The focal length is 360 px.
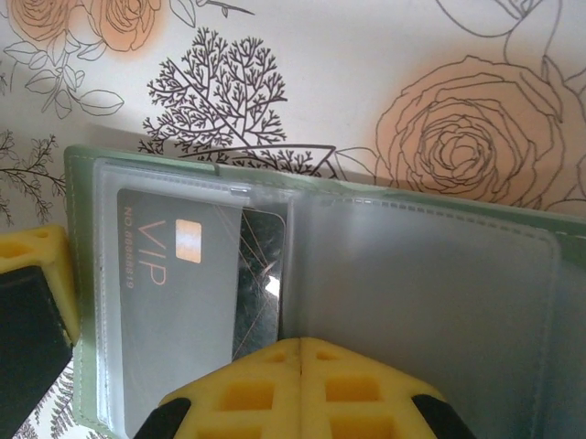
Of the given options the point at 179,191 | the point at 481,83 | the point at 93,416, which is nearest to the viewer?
the point at 481,83

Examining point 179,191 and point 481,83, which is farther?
point 179,191

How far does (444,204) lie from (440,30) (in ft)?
0.119

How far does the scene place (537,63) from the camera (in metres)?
0.068

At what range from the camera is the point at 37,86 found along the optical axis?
0.421 feet

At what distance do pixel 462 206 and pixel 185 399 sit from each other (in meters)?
0.066

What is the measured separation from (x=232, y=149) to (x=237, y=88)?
0.053 ft

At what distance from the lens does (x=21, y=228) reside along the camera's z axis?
14.4 cm

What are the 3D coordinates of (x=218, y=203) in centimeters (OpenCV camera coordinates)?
(-2.0, -0.4, 9.4)

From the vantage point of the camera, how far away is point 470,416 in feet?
0.265

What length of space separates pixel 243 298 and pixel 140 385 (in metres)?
0.052

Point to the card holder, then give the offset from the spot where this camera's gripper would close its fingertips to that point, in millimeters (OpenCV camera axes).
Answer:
(82,274), offset (-72, -17, 24)

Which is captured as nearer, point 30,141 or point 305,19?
point 305,19

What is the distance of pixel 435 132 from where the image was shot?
0.077 metres

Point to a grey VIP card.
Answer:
(183,274)

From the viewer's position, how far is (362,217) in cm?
8.4

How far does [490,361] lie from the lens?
77mm

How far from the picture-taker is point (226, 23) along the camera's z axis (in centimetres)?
9.4

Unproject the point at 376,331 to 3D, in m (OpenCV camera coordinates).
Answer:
(0.020, 0.027, 0.086)
